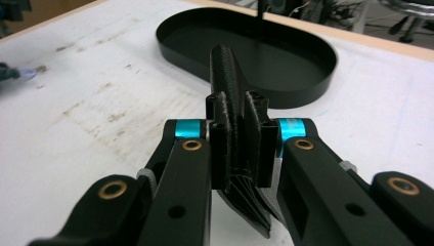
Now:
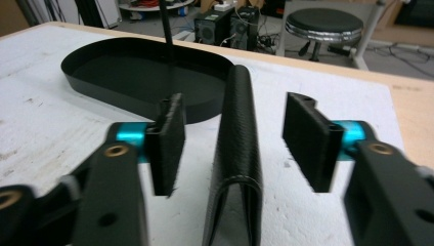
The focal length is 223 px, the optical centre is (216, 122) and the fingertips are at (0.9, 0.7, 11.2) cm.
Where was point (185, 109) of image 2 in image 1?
[270, 95]
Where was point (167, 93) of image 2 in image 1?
[254, 73]
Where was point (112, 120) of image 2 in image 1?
[202, 95]
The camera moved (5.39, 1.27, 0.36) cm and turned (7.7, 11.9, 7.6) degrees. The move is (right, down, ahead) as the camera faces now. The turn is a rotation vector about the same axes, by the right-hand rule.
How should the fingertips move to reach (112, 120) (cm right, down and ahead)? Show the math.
Same point in image 1: (202, 95)
Lens distortion: small
With the camera's turn undone = (202, 95) rotated by (-7.7, -11.9, -7.6) degrees = (153, 130)
Parallax in x = 153 − 112 = 41 px
Pixels from centre = 153 − 216 = -63 px
Depth = (focal length × move right − pixels from centre × move ahead) / parallax = (223 × 5.39 − (-63) × 0.36) / 41 = (1201.97 − (-22.68)) / 41 = 1224.65 / 41 = 29.9 cm
Right of the camera = (x − centre x) × depth / focal length = (112 − 216) × 29.9 / 223 = -13.9 cm
Down from the camera = (y − centre y) × depth / focal length = (120 − 122) × 29.9 / 223 = -0.3 cm
From the fingertips = (right, down, depth) − fingertips = (-13.9, -0.3, 29.9) − (0.9, 0.7, 11.2) = (-14.8, -1.0, 18.7) cm
Between the fingers? no
